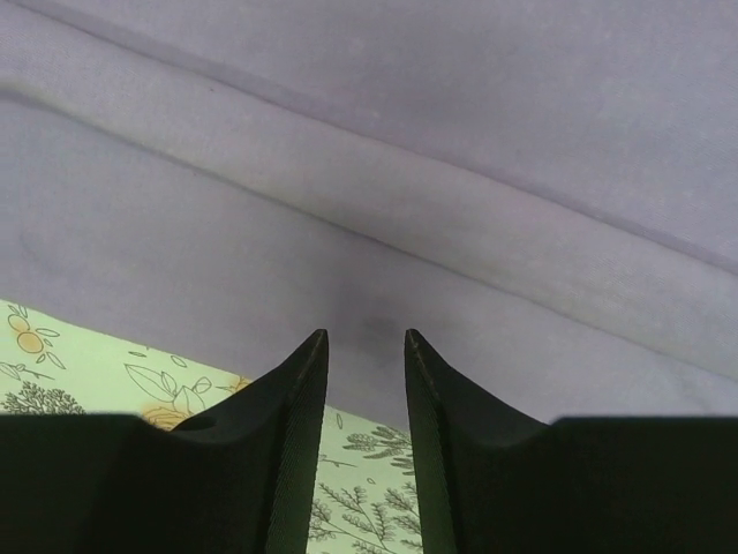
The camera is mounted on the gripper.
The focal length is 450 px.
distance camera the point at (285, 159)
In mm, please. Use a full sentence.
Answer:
The distance between the lens and the point at (285, 159) is 149 mm.
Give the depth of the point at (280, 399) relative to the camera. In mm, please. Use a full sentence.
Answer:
From the viewpoint of this photo, the point at (280, 399) is 88 mm away.
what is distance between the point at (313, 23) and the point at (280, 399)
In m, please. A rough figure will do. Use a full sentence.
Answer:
The segment joining the point at (313, 23) and the point at (280, 399) has a length of 0.11 m.
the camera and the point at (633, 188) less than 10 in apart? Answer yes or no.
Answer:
Yes
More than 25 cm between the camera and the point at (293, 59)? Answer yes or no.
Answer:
No
